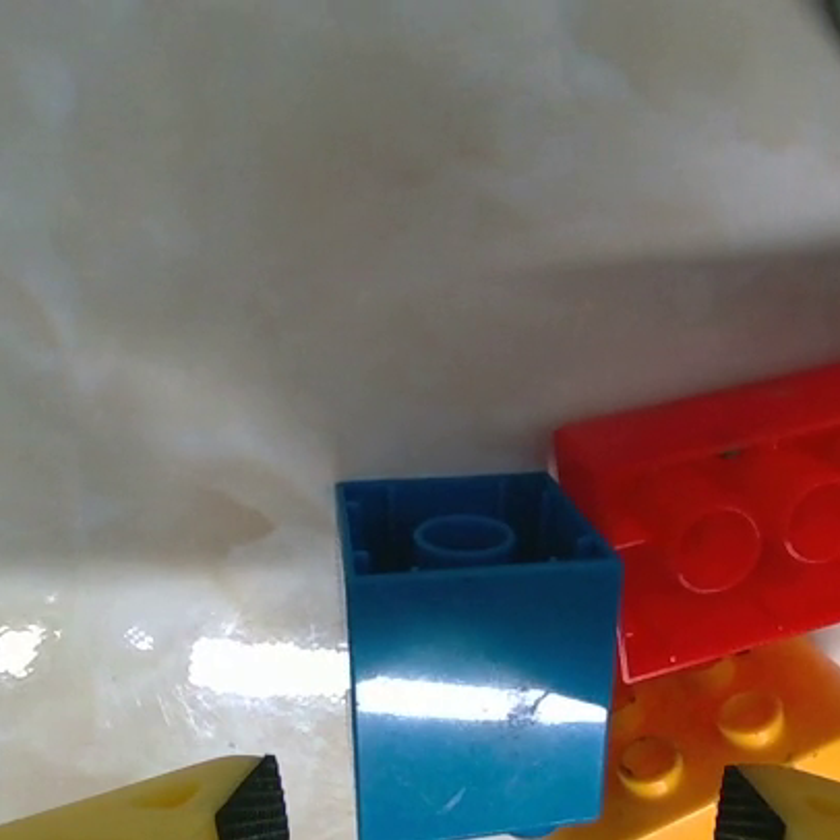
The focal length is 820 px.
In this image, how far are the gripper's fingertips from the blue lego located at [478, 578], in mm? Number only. 27
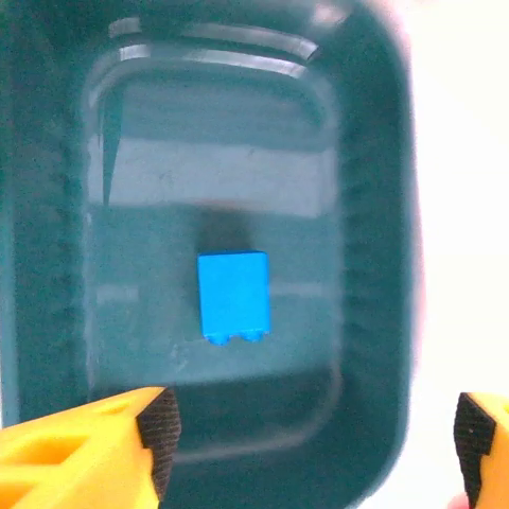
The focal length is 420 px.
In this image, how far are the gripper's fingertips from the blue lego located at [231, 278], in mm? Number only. 112
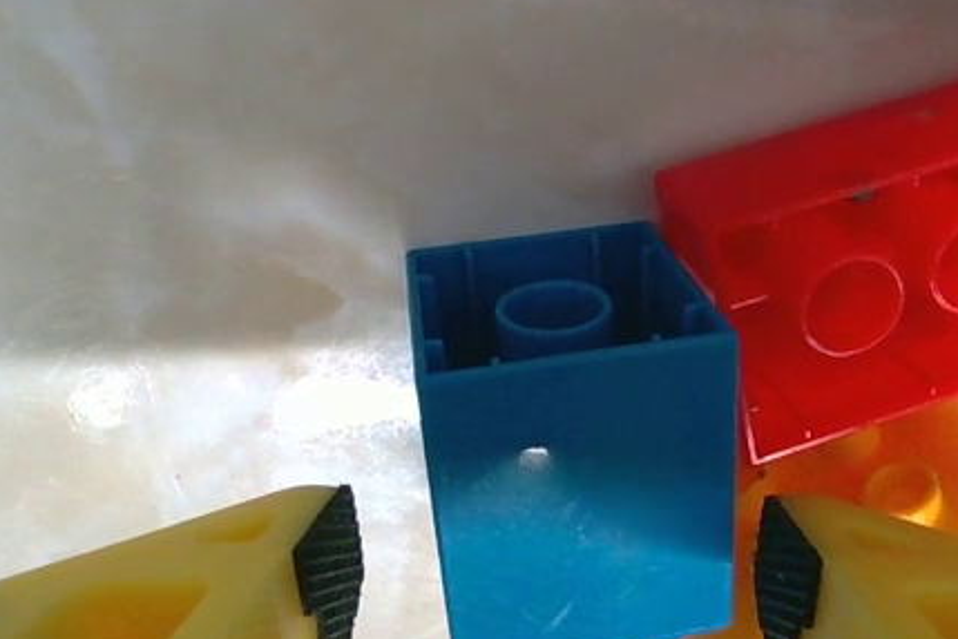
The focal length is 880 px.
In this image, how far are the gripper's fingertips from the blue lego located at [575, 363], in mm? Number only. 23
